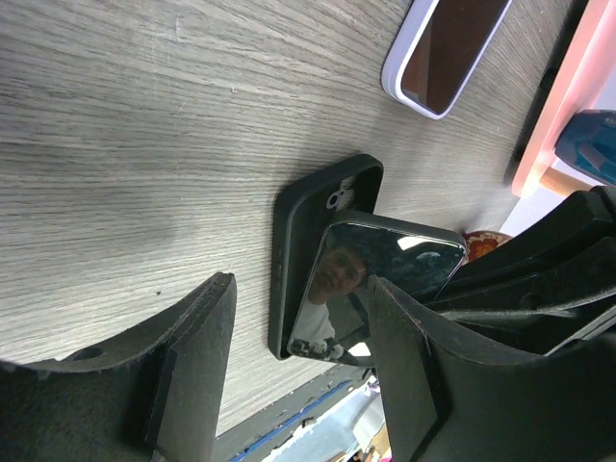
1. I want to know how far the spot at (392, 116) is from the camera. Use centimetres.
22.1 cm
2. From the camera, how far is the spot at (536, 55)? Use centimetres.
34.0 cm
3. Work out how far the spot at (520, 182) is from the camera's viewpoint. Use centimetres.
49.2 cm
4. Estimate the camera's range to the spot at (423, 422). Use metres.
0.079 m
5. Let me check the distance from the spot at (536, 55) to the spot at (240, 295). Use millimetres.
340 mm
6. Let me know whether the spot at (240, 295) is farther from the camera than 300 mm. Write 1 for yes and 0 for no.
0
